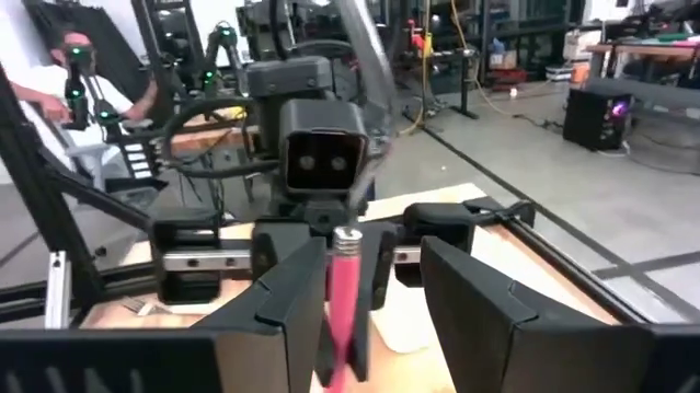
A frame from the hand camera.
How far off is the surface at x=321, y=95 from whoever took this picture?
~10.0 in
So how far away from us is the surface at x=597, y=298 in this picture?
~18.6 in
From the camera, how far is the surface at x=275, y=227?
~7.3 in
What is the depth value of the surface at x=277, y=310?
~2.5 in
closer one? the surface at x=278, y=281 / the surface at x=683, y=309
The surface at x=278, y=281
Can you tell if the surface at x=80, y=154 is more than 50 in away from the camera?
Yes
